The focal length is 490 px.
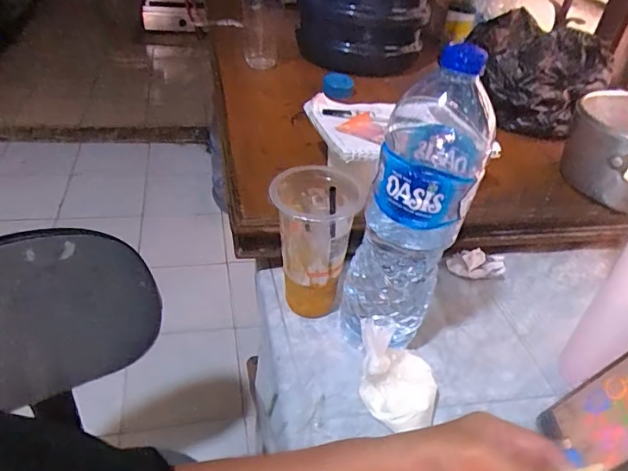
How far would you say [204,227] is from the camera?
2027 millimetres

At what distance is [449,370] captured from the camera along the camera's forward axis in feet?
1.704

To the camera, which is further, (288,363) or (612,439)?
(288,363)

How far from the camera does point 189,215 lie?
2.021 metres

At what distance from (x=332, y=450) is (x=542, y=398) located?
10.25 inches

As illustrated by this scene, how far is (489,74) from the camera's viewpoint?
2.598 ft

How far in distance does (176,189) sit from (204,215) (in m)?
0.159

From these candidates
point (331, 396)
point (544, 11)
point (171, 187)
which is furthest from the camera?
point (171, 187)

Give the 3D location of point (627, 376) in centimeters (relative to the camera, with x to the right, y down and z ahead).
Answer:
(26.3, 11.8, 41.0)

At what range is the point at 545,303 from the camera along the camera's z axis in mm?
619

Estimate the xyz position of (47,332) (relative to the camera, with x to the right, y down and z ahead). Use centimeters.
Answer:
(-36.7, 13.3, 67.1)

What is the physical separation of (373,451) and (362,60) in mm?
828

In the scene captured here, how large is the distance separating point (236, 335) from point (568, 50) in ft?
3.798

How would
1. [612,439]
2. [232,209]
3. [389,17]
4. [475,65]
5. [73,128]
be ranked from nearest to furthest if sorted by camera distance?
1. [475,65]
2. [612,439]
3. [232,209]
4. [389,17]
5. [73,128]

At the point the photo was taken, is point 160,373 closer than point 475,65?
No

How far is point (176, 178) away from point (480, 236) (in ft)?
5.364

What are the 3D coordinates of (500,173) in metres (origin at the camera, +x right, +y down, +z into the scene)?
(0.261, -0.086, 0.681)

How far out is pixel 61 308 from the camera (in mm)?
669

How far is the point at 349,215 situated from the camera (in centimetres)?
47.2

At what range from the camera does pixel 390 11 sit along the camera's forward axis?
2.988 feet

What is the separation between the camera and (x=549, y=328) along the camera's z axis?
23.11 inches

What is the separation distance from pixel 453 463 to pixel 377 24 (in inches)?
32.32

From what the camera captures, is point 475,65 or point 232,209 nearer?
point 475,65
